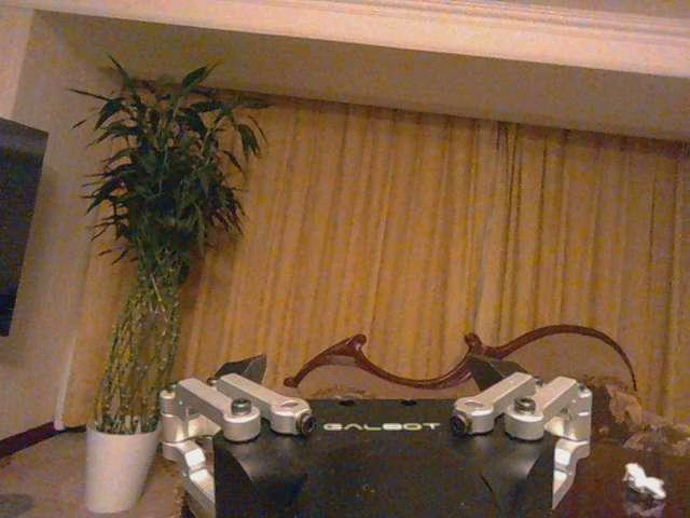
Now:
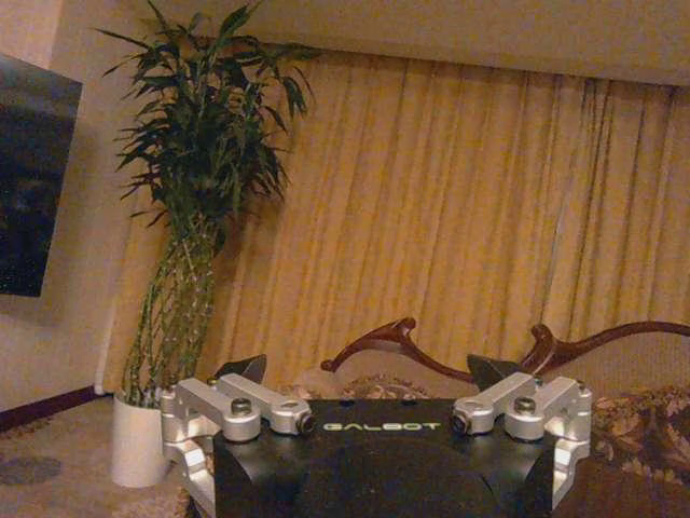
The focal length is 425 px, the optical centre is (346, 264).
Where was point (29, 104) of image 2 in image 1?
out of view
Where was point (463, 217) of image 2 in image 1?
[403, 242]
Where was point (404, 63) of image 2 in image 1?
[345, 107]
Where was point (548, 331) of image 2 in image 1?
[478, 339]
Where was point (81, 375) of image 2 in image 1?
[42, 410]
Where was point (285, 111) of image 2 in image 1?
[240, 154]
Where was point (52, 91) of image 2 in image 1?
[20, 141]
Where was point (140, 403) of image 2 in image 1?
[112, 430]
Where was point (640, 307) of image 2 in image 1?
[553, 313]
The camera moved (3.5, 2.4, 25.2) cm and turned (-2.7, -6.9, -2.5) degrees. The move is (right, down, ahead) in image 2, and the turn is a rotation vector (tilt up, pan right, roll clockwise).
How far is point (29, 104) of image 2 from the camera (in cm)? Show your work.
Match in image 1: out of view, so can't triangulate
Depth ≈ 168.6 cm
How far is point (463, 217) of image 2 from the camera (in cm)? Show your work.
Match in image 1: (403, 242)
Lens distortion: small
Corrected for the turn = (403, 242) rotated by (2.7, 6.9, 2.5) degrees = (458, 225)
Disparity in y = 225 - 217 = 8 px, too small to triangulate
Depth ≈ 237.2 cm
